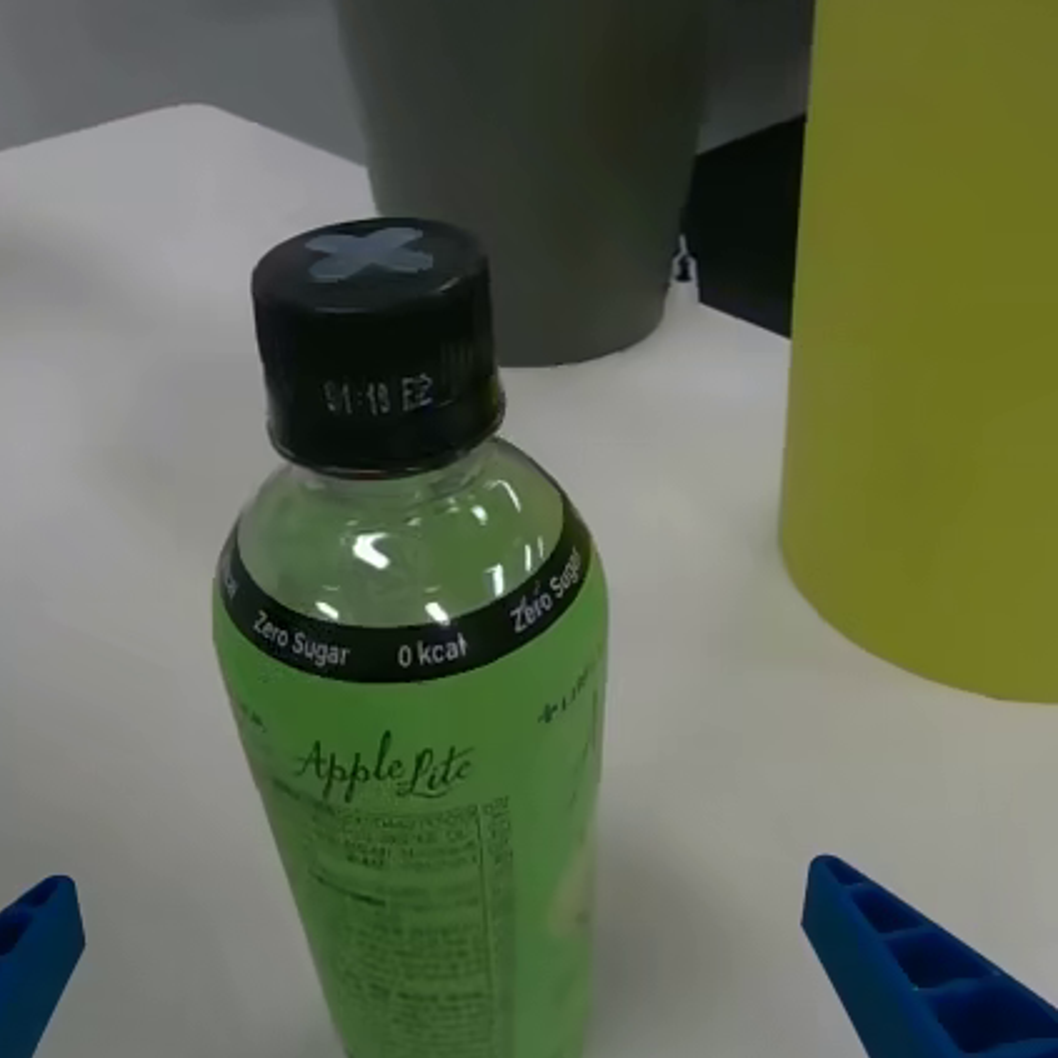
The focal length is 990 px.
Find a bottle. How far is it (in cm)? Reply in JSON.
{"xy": [408, 656], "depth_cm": 13.0}
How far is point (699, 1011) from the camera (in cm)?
25.6
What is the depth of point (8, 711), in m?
0.353
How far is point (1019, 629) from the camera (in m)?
0.307
